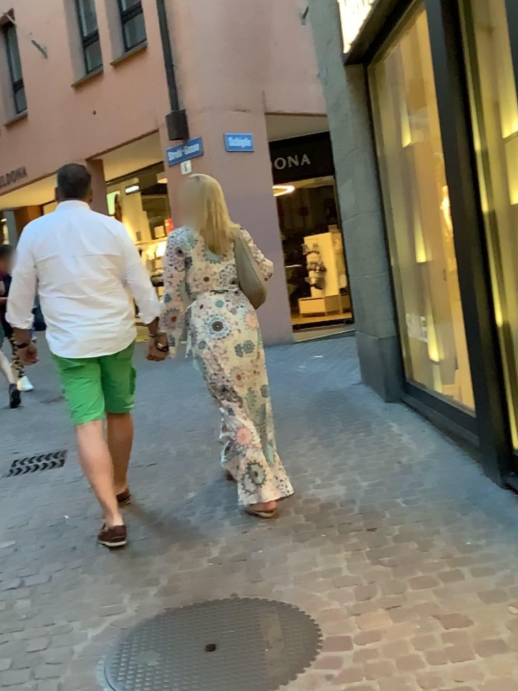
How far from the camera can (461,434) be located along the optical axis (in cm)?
481

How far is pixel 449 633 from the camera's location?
272cm

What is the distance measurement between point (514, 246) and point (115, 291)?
1.83 m

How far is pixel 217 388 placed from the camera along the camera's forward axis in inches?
164

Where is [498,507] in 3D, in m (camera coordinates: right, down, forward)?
(1.02, 0.69, 3.73)

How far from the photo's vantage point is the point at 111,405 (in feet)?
13.4

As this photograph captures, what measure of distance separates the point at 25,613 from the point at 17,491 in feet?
5.75

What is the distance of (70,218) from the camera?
156 inches

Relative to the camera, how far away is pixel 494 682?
242cm

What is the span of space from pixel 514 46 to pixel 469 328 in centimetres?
152

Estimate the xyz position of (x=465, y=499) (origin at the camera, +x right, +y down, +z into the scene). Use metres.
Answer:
(0.92, 0.68, 3.89)

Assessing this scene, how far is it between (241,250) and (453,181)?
1.06 m

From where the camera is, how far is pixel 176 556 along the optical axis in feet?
12.2

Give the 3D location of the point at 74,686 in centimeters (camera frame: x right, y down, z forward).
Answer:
(-57, 106, 272)

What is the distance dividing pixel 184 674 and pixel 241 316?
6.10ft

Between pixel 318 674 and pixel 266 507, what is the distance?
1465mm

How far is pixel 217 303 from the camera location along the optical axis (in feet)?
13.6

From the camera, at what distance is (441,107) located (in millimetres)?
3952
